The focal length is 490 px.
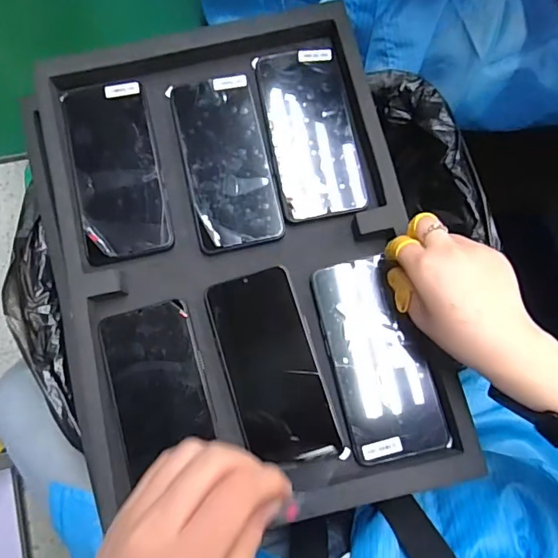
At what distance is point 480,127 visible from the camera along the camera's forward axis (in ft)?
2.022

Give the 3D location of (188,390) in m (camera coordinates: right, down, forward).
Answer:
(-0.075, 0.092, 0.406)

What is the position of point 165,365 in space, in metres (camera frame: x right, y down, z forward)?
(-0.093, 0.071, 0.406)

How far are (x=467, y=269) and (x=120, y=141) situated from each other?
12.61 inches

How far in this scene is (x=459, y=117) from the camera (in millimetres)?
599

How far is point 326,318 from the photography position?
1.359ft

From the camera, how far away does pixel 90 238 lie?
16.59 inches

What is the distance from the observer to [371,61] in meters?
0.555

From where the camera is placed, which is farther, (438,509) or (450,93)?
(450,93)

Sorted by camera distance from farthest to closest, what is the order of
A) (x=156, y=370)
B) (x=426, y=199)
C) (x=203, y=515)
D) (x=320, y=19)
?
1. (x=426, y=199)
2. (x=320, y=19)
3. (x=156, y=370)
4. (x=203, y=515)

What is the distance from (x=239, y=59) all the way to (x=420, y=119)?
0.669 ft

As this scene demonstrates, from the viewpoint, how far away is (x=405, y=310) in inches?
14.92

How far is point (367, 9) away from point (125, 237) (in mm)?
324

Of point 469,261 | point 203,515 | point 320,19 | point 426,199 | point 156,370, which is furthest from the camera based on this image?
point 426,199

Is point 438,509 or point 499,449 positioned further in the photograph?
point 499,449

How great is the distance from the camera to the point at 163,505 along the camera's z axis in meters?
0.217

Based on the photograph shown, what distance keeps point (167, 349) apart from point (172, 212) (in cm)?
12.3

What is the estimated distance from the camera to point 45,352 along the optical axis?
45.2 centimetres

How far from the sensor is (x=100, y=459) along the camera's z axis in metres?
0.384

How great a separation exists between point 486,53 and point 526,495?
0.446m

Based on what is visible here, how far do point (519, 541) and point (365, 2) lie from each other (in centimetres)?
50.6

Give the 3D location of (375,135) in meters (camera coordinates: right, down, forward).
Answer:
(0.086, -0.128, 0.434)

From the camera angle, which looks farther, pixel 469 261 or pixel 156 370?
pixel 156 370
